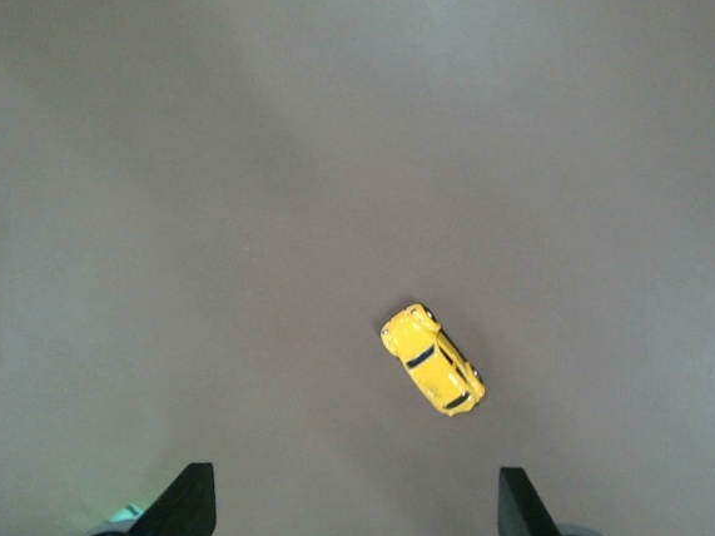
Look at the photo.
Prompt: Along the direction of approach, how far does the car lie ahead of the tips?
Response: 24.2 cm.

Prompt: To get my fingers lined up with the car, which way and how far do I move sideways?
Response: Right 3.3 cm.

